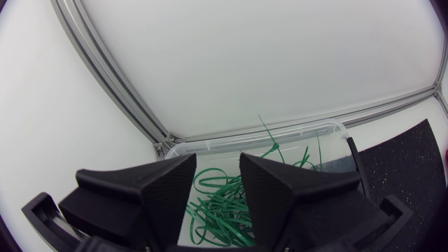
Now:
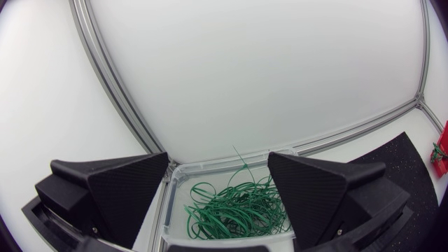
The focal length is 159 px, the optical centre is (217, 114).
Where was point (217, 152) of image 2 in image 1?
[226, 123]
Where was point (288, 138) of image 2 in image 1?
[316, 107]
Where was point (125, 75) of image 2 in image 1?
[102, 25]
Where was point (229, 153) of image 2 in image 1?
[243, 124]
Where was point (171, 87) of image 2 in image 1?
[163, 33]
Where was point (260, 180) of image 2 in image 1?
[281, 160]
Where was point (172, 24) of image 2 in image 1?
out of view
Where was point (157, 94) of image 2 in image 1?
[144, 44]
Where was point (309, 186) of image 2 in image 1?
on the gripper
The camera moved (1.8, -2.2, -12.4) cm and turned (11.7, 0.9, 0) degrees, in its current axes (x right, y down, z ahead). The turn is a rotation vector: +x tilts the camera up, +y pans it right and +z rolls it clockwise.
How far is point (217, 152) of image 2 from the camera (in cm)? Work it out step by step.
Same point in image 1: (226, 123)
Lens distortion: small
Without the rotation = (226, 123) rotated by (-11.7, -0.9, 0) degrees = (224, 156)
Parallax in x = 224 - 217 = 7 px, too small to triangulate
Depth by eye ≈ 51.6 cm
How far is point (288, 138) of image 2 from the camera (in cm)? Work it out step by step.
Same point in image 1: (316, 107)
Lens distortion: too large to triangulate
Depth by eye ≈ 47.3 cm
